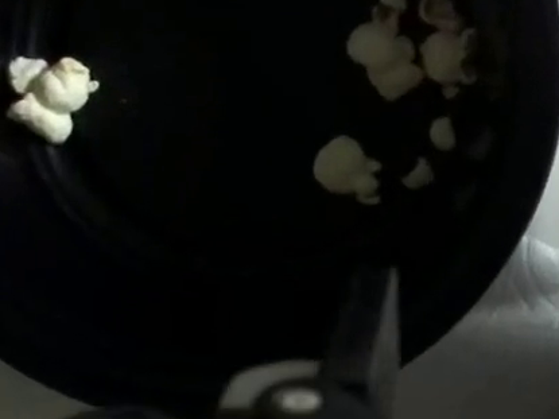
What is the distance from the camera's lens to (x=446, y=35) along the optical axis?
27.7 centimetres

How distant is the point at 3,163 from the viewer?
304 millimetres

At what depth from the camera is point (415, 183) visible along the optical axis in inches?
11.39

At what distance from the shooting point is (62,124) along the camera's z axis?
0.306 metres

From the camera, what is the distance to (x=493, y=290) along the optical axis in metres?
0.293

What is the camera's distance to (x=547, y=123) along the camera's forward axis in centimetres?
23.3

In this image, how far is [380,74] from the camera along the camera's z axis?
0.283 meters

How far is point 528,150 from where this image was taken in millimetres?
236

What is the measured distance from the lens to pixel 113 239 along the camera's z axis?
311 mm
